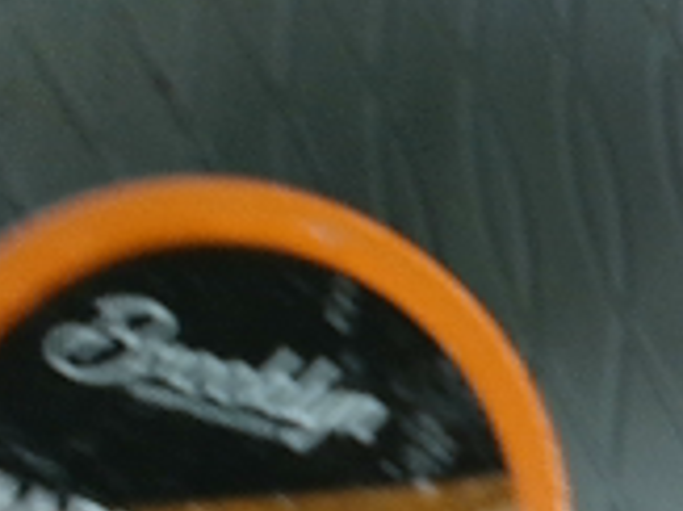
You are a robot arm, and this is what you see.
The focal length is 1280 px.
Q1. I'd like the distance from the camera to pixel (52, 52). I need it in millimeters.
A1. 134 millimeters.

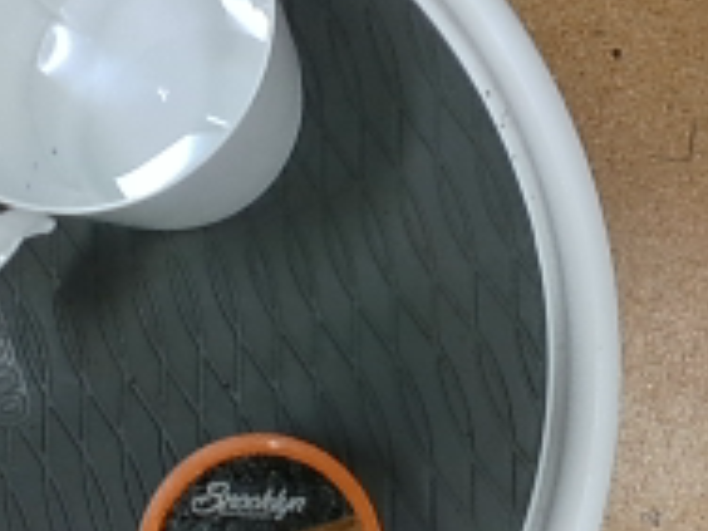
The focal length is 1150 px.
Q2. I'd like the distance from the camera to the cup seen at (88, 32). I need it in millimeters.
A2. 278 millimeters.

